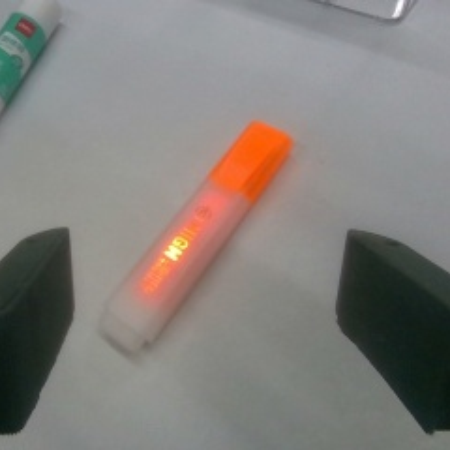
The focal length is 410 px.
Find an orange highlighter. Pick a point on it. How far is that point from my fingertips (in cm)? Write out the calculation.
Where the fingertips would meet: at (200, 249), depth ~ 11.2 cm
Orange highlighter: at (195, 233), depth ~ 17.4 cm
Ahead = object depth - fingertip depth = 17.4 - 11.2 = 6.2 cm
Right of the fingertips ~ 0.3 cm
Down from the fingertips ~ -0.3 cm
Total distance = sqrt(ahead**2 + right**2 + down**2) = sqrt(6.2**2 + 0.3**2 + (-0.3)**2) = 6.2 cm
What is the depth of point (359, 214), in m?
0.18
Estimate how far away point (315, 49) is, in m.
0.23
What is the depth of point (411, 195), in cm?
18.0
